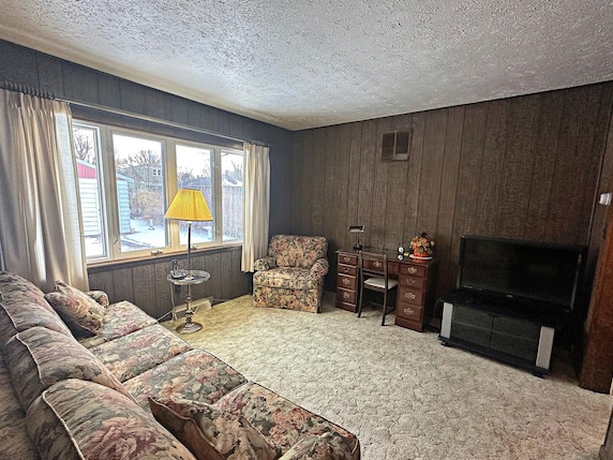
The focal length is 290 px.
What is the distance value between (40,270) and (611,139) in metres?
4.75

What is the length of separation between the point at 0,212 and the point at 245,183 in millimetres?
2371

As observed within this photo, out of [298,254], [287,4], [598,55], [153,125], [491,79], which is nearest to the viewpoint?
[287,4]

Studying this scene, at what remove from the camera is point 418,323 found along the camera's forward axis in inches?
129

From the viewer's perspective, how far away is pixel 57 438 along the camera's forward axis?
2.27 ft

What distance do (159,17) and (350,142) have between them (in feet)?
9.08

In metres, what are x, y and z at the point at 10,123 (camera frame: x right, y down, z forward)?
(-2.18, -0.78, 2.20)

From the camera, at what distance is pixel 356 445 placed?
44.1 inches

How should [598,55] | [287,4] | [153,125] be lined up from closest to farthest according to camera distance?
[287,4]
[598,55]
[153,125]

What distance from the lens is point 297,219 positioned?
484 cm

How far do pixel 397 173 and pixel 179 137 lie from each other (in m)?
2.65

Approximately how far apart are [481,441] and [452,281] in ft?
6.33

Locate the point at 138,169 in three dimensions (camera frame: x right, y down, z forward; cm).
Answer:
(-175, -62, 310)

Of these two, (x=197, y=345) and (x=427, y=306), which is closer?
(x=197, y=345)

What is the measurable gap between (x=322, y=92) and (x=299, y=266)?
2261 mm

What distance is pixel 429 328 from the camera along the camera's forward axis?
336 cm

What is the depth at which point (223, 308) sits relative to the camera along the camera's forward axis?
12.4 feet

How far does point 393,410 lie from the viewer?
79.3 inches

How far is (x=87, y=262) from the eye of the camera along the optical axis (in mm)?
2752

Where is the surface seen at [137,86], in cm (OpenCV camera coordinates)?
(-165, -140, 294)

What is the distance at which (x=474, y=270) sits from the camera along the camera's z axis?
3.00 m

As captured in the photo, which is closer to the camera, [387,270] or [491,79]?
[491,79]

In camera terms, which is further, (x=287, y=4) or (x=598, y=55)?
(x=598, y=55)
